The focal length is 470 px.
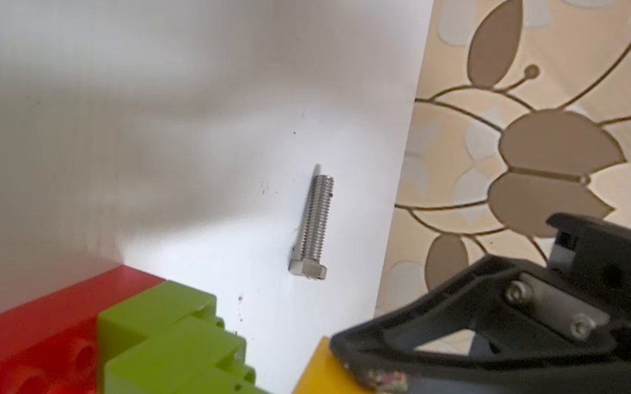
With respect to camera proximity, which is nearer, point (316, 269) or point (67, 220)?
point (67, 220)

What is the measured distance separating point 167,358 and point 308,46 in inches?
7.82

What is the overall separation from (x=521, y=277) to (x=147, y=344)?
0.122 m

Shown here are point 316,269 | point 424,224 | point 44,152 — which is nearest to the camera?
point 44,152

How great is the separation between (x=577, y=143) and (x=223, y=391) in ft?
2.101

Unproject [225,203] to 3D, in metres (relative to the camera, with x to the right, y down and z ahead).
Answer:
(-0.041, 0.003, 0.206)

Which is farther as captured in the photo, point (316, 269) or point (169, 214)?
point (316, 269)

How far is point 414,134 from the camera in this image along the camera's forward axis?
0.695 m

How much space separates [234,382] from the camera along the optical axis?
0.322 ft

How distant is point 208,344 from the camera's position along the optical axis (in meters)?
0.109

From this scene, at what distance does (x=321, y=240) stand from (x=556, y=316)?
17.3 cm

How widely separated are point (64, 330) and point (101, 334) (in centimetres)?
1.1

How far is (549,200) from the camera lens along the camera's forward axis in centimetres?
64.2

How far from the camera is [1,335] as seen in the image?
0.321 feet

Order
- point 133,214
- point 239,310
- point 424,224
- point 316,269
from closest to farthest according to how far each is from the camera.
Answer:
point 133,214, point 239,310, point 316,269, point 424,224

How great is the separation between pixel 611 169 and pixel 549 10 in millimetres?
196

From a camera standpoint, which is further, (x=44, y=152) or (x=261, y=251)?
(x=261, y=251)

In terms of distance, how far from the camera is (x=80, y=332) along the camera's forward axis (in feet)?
0.359

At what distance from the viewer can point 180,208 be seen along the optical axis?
174 millimetres

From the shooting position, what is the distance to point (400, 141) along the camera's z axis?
565mm

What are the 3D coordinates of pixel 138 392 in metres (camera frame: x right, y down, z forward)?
(-0.038, 0.039, 0.092)

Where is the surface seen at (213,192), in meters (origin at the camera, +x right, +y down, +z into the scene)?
(-0.044, -0.001, 0.195)

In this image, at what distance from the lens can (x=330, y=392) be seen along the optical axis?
10.2cm
